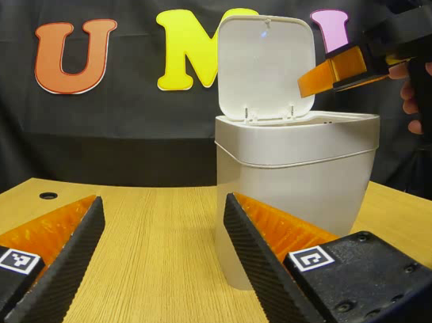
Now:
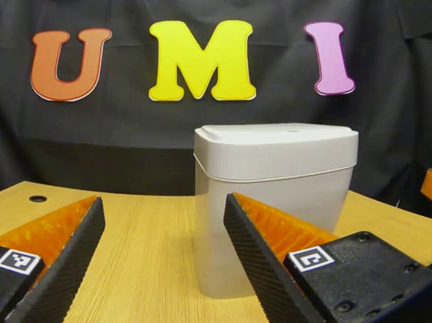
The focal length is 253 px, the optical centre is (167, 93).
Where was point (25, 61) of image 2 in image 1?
[29, 54]
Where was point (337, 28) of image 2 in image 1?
[342, 15]
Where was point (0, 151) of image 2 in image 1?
[6, 148]
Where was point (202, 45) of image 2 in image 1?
[210, 33]
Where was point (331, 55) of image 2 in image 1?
[338, 41]
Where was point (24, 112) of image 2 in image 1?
[29, 107]
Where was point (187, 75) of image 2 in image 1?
[196, 64]
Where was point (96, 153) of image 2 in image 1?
[106, 146]
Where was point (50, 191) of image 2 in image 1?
[60, 187]
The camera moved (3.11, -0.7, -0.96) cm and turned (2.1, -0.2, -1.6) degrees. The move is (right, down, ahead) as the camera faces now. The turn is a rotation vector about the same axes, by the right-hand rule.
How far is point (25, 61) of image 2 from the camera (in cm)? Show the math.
In image 1: (29, 54)
Lens distortion: too large to triangulate
Depth ≈ 79.8 cm
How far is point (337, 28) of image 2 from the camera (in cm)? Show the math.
In image 1: (342, 15)
Lens distortion: too large to triangulate
Depth ≈ 74.8 cm
